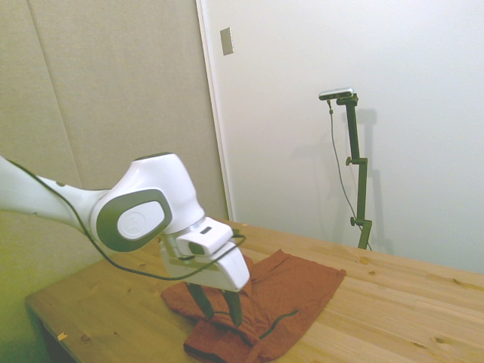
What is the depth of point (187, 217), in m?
0.511
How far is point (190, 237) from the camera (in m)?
0.500
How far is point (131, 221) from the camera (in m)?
0.436
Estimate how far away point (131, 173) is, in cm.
48.0
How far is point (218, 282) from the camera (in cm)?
52.7
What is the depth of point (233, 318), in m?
0.558
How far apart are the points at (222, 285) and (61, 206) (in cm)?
30.2
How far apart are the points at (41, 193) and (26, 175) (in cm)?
3.5
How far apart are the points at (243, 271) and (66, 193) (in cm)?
32.4
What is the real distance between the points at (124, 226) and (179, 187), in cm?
11.2
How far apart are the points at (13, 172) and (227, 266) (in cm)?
34.0
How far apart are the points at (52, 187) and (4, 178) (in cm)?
8.9
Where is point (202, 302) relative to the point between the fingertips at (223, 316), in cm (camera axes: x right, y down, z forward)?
-4.3, -2.4, 0.8
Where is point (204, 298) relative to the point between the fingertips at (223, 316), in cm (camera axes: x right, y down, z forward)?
-4.0, -3.1, 1.4
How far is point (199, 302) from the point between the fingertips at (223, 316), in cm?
5.6
